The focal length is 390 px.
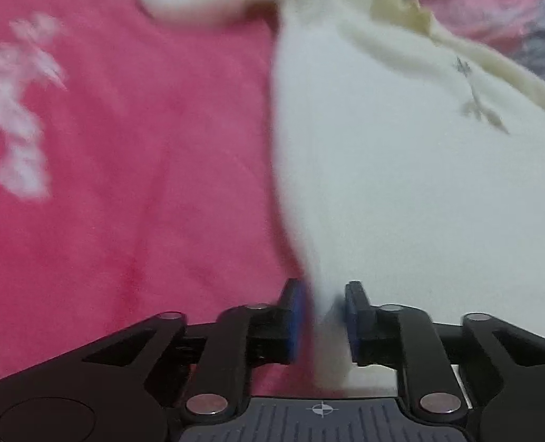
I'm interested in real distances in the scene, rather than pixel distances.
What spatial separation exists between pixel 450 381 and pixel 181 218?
0.144m

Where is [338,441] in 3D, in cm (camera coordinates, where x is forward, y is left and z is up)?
(5.4, -0.9, -3.5)

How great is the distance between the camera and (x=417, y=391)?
0.065 metres

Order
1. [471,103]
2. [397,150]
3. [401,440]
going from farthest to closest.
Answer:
[471,103] → [397,150] → [401,440]

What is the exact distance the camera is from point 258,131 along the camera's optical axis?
0.242m

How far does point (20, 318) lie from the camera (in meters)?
0.129

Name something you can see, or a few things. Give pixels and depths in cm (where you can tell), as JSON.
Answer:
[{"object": "cream-white sweater", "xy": [428, 178]}, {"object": "pink bedspread", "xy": [112, 167], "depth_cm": 18.5}]

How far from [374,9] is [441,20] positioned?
0.468ft

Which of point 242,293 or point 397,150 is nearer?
point 242,293

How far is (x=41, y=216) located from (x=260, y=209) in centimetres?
10.9

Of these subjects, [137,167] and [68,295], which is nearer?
[68,295]

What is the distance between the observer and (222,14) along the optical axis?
0.311 m

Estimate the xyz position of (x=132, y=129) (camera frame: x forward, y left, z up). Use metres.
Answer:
(0.205, 0.079, 0.049)

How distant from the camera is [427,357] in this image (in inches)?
3.02

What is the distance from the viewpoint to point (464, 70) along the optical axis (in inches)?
17.42

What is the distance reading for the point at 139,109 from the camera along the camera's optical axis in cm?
21.9

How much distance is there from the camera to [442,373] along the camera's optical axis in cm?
7.0

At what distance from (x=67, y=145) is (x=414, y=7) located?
47.9 cm
